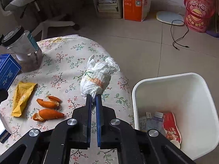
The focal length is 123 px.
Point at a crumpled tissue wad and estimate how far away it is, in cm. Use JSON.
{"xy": [97, 75], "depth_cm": 12.9}
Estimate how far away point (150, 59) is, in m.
0.664
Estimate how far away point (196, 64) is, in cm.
54.9
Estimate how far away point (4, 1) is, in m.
0.709
